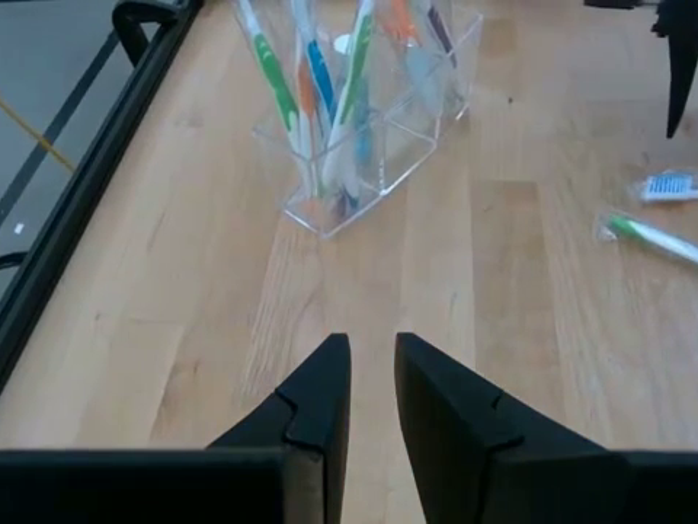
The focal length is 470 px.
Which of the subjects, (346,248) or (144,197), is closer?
(346,248)

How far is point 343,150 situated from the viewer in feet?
0.99

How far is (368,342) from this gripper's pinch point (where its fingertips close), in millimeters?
185

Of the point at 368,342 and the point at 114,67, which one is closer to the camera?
the point at 368,342

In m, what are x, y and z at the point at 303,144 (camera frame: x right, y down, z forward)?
(-0.028, -0.071, 0.287)

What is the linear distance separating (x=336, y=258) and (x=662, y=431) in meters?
0.21

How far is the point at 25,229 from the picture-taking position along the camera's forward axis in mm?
1527

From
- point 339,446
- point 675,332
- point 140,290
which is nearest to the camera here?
point 339,446

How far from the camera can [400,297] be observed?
308 mm

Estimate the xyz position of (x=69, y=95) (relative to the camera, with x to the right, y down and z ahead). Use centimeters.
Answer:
(-118.6, -70.5, 192.4)

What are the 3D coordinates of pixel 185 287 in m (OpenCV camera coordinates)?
(-0.116, 0.018, 0.326)

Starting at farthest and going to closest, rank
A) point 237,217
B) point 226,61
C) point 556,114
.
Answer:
point 226,61 → point 556,114 → point 237,217

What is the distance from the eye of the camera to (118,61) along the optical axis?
202.3cm

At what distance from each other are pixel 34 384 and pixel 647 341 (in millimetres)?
379

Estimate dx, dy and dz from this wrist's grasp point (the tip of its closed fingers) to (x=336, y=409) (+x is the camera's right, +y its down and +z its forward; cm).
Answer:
(-0.6, 0.2, -4.0)

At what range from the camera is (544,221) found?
1.090 ft

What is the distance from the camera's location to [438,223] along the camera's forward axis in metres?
0.34

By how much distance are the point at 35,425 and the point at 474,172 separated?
34.5 cm

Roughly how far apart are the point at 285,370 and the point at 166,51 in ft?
1.21

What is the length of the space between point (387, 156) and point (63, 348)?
10.57 inches

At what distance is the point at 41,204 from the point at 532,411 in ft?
6.18

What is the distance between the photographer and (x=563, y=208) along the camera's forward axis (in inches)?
13.28

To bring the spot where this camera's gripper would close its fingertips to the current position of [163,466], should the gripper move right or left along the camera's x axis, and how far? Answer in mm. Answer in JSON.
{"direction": "left", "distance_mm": 18}

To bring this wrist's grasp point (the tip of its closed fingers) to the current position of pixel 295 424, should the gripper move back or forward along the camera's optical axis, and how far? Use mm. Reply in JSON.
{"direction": "back", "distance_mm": 46}

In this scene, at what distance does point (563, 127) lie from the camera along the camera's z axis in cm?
38.0

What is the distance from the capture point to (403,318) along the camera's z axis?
30.0 cm

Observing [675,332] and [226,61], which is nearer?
[675,332]
